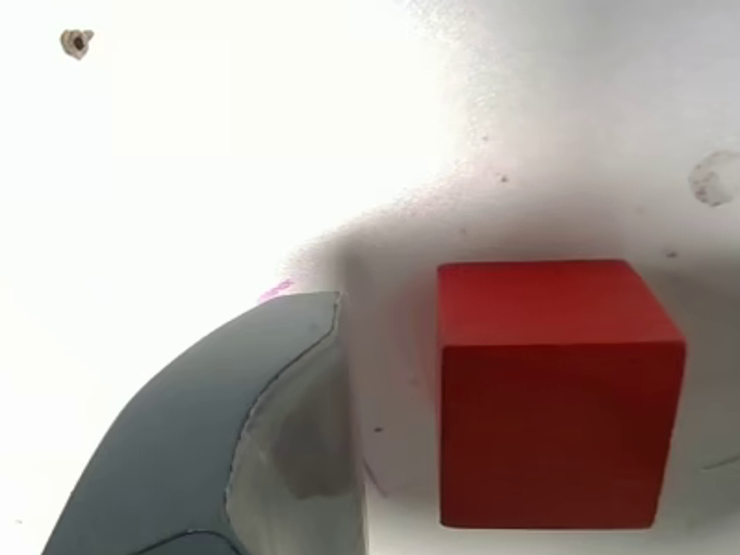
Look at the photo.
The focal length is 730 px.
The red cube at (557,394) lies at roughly 12 cm from the camera.
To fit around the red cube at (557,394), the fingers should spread 4 cm.
